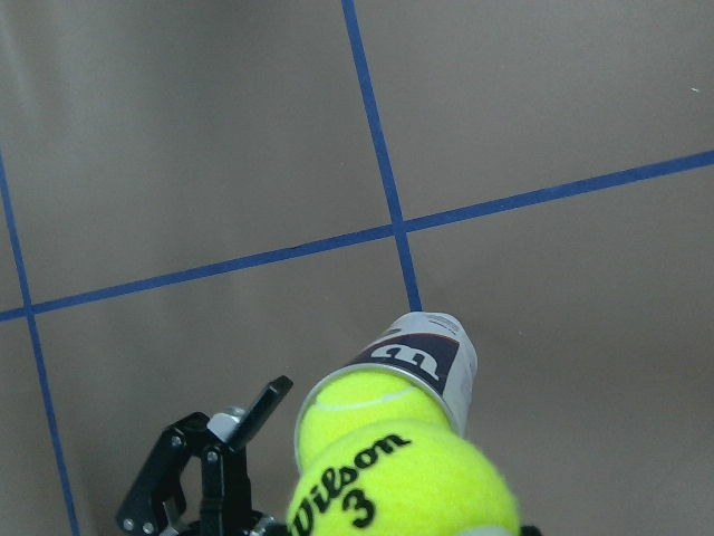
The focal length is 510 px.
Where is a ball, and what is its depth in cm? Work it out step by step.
Pixel: (403, 475)
Opposite edges: (301, 477), (501, 477)
Apparent size = 501 - 301 = 200 px
True size ~ 6.1 cm
Distance from the camera = focal length * true size / apparent size = 510 * 6.1 / 200 = 15.6 cm
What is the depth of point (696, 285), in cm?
38.1
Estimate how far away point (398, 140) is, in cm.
43.4
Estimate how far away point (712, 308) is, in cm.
38.0
